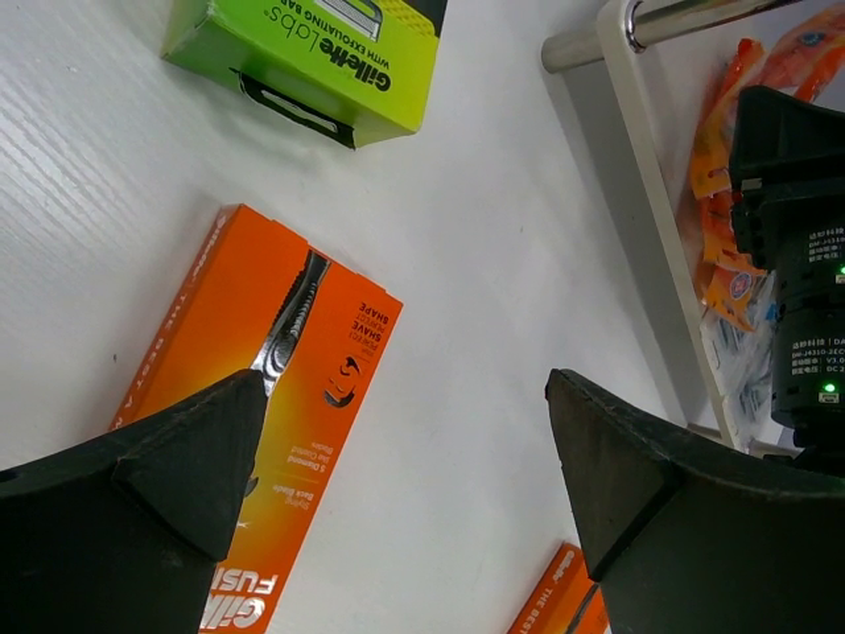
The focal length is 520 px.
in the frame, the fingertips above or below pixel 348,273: below
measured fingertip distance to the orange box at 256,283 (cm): 10.1
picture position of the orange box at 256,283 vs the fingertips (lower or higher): higher
